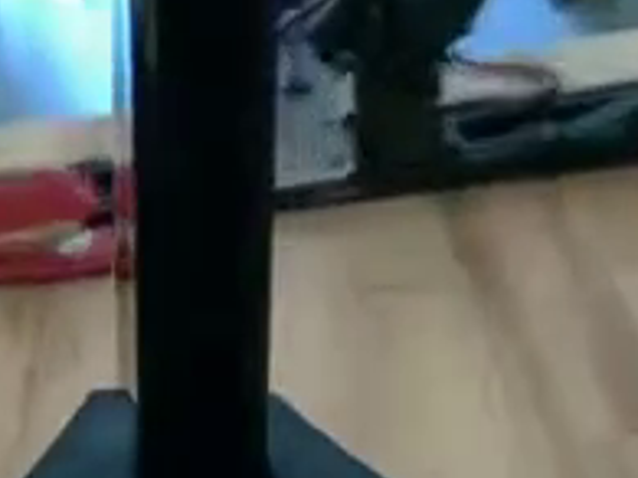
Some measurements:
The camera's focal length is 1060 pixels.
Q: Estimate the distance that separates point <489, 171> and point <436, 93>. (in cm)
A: 5.8
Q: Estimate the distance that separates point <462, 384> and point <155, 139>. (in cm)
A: 47.9
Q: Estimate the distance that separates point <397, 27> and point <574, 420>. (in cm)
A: 24.6
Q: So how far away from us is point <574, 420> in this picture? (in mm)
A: 517
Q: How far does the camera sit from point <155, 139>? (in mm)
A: 79
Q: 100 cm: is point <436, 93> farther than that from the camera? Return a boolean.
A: False
